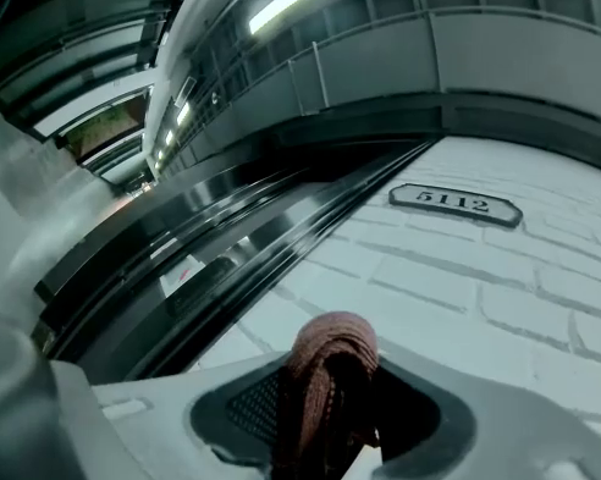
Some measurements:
Prompt: Work out whether the number plate at (x=453, y=200) or the cloth at (x=329, y=358) is the more distant one.
Response: number plate

Prompt: Depth of the point at (x=343, y=323) from the viewer in mm? Just the number.
Response: 81

Prompt: How far does the camera sit from the point at (x=297, y=182) in mm? Just the number.
Response: 1386

Prompt: Ranking the point at (x=232, y=309) and the point at (x=207, y=121) by distance from the camera, which comes out farther?
Response: point at (x=207, y=121)

Prompt: What distance separates the point at (x=180, y=176) from the camera in mm? Just the number.
Response: 1887

Prompt: Looking at this photo, would you say the point at (x=483, y=250) is nearer to the camera than the point at (x=408, y=224)? Reply YES or NO.
Response: YES.

